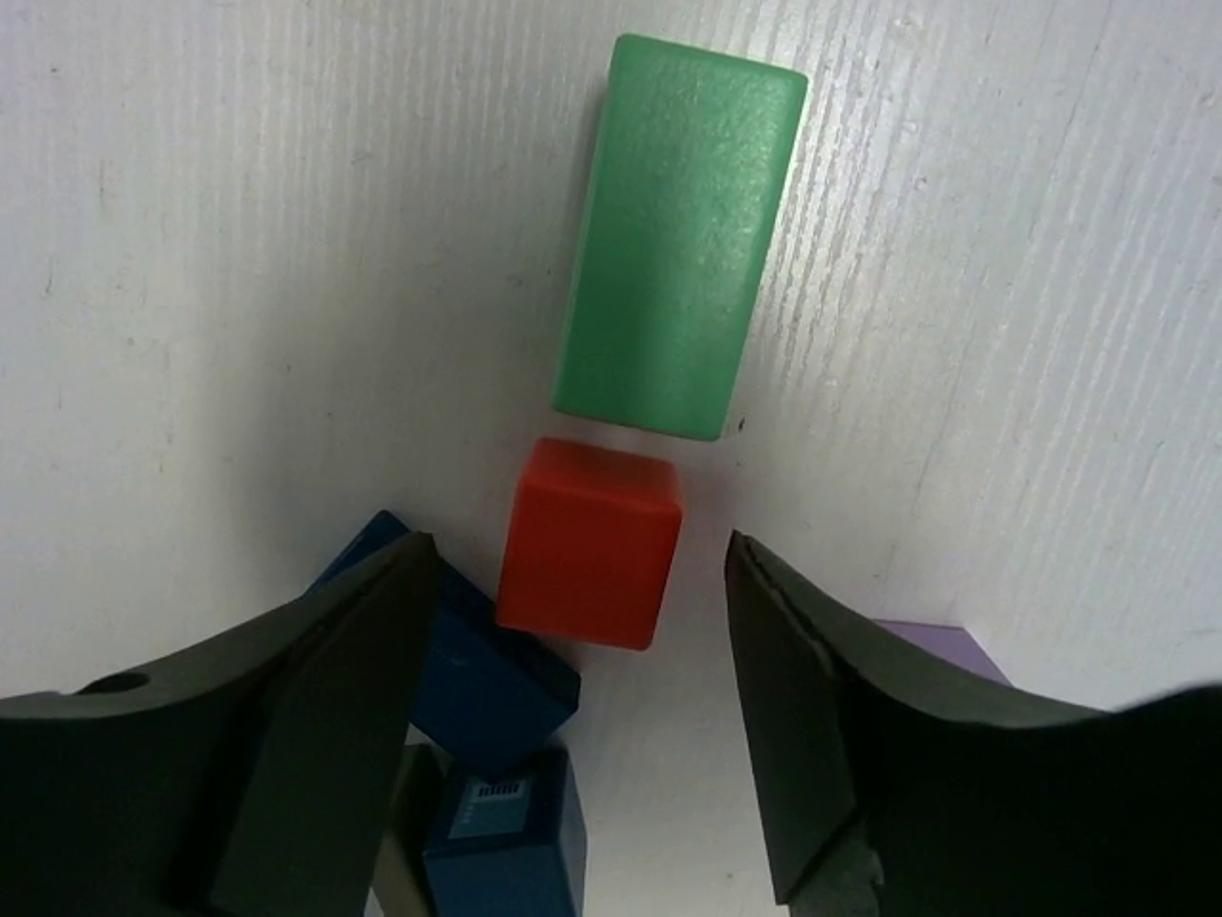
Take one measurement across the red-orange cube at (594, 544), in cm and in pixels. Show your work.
Actual size ≈ 2.9 cm
Opposite edges: (509, 529), (671, 559)
Size in the image = √((671 − 509)² + (559 − 529)²) = 165 px
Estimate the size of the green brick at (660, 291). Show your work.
Actual size ≈ 5.8 cm
Opposite edges: (632, 424), (713, 53)
Size in the image = √((713 − 632)² + (424 − 53)²) = 380 px
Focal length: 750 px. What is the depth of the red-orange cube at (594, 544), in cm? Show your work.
Depth = focal length × actual size / size in the image = 750 × 2.9 / 165 = 13.2 cm
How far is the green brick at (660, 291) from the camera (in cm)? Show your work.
Depth = focal length × actual size / size in the image = 750 × 5.8 / 380 = 11.4 cm
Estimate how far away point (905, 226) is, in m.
0.14
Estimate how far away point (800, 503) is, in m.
0.16
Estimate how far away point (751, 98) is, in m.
0.11
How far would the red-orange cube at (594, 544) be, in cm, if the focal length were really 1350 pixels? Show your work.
Depth = focal length × actual size / size in the image = 1350 × 2.9 / 165 = 23.7 cm
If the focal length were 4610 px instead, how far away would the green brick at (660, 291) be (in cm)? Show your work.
Depth = focal length × actual size / size in the image = 4610 × 5.8 / 380 = 70.4 cm
